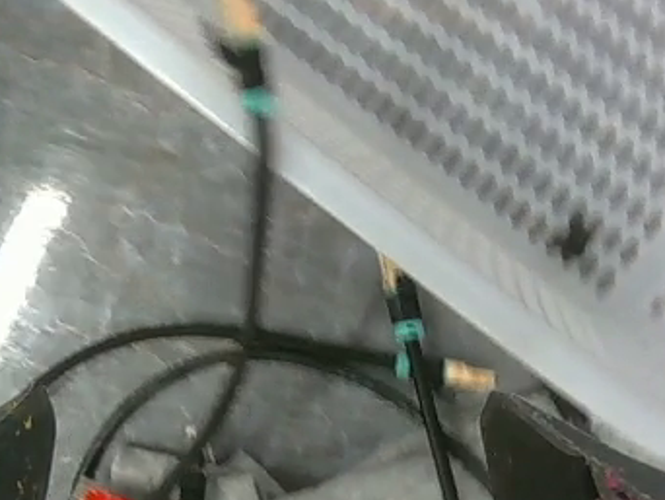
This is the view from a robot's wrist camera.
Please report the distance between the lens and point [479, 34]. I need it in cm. Around 35.4 centimeters.
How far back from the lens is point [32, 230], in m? Around 0.353 meters.
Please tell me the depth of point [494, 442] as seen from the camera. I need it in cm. Around 14.4 centimeters.
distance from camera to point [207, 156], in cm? Around 35.4 centimeters.
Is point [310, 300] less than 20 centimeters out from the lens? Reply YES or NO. NO.
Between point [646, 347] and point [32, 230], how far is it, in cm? Around 27.3 centimeters.
